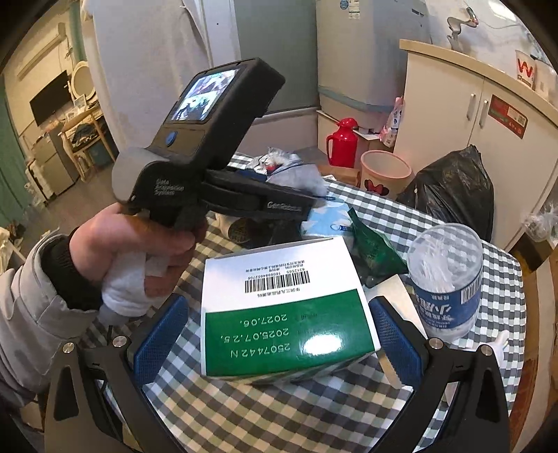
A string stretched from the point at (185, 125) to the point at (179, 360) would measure 7.3 in.
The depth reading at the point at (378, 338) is 3.6 in.
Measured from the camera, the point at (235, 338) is 3.9 in away.
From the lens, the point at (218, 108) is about 3.8 in away.
